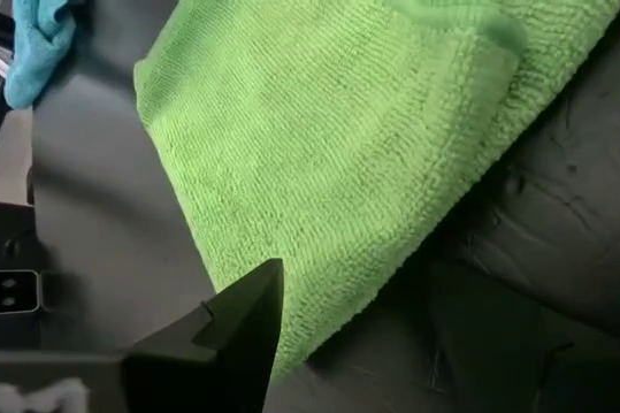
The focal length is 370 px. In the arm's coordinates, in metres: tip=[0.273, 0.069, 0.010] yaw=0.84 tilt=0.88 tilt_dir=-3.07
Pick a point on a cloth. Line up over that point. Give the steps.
Cloth: at (330, 150)
Where the gripper would land: (355, 271)
Error right in the image ≈ -0.013 m
Error up in the image ≈ 0.042 m
Image right, in the arm's axes = (cos(yaw), sin(yaw)) = (cos(0.84), sin(0.84)) = (0.667, 0.745)
Image up, in the arm's axes = (-sin(yaw), cos(yaw)) = (-0.745, 0.667)
Move = error right · image right + error up · image up = -0.013 · (0.667, 0.745) + 0.042 · (-0.745, 0.667) = (-0.040, 0.018) m
Target = tip + move = (0.273, 0.069) + (-0.040, 0.018) = (0.233, 0.087) m
Length of the move = √((-0.040)² + 0.018²) = 0.044 m
Already lined up (within 0.02 m)? 0.044 ≥ 0.02, so no
